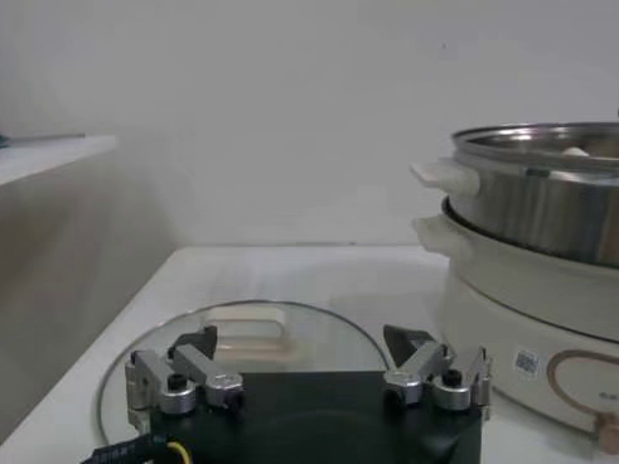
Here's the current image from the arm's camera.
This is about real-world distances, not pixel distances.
[request] Measure how far the spot at pixel (488, 339) and the spot at pixel (441, 296) are from each other. No need to be exact.
[reply] approx. 19 centimeters
[request] So how far away from us is the spot at pixel (52, 421) in this picture? No need to be exact.
[reply] approx. 35 centimeters
[request] Need depth of the spot at pixel (441, 296) from the camera. No need to be exact.
[reply] approx. 57 centimeters
[request] Which of the spot at pixel (161, 30) and the spot at pixel (81, 409) is at the front, depth-wise?
[reply] the spot at pixel (81, 409)
[request] Are the camera and the spot at pixel (399, 226) more than 100 centimeters apart? Answer yes or no.
[reply] no
[request] What depth would a depth sensor at the camera report for the spot at pixel (465, 192)? No need to be exact.
[reply] approx. 37 centimeters
